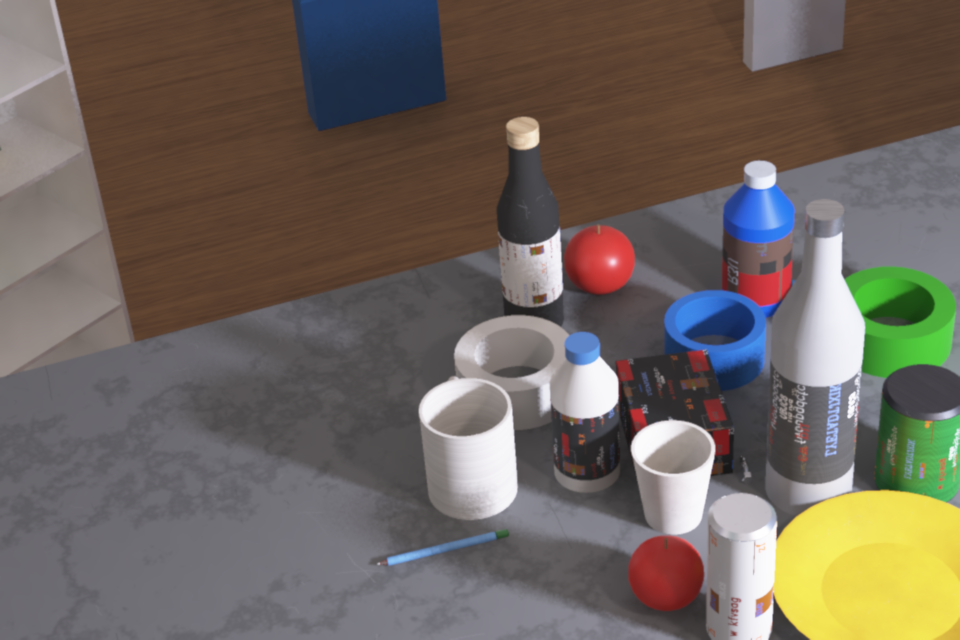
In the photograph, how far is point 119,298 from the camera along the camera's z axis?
3.202 m

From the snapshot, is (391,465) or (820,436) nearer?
(820,436)

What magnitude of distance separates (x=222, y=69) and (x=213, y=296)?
879 millimetres

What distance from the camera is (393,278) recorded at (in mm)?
1912

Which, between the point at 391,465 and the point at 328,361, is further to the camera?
the point at 328,361

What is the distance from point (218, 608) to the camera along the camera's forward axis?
61.12 inches

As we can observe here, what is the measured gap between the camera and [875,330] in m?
1.714

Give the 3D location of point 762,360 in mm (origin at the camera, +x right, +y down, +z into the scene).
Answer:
(272, 39, 1746)

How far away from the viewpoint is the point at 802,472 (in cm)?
156.1

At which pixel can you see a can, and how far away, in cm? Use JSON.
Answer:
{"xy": [919, 432], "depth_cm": 153.3}

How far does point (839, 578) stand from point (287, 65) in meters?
2.871

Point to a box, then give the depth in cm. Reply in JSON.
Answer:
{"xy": [675, 399], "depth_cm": 164.1}

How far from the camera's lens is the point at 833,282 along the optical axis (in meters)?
1.463

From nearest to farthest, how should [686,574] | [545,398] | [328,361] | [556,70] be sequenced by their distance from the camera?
[686,574] → [545,398] → [328,361] → [556,70]

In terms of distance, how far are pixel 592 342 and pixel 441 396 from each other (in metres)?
0.151

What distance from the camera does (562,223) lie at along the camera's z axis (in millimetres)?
3606

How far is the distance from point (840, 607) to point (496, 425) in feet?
1.136

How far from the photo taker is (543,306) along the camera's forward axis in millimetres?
1793

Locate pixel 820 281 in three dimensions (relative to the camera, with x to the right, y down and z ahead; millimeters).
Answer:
(274, -31, 1460)
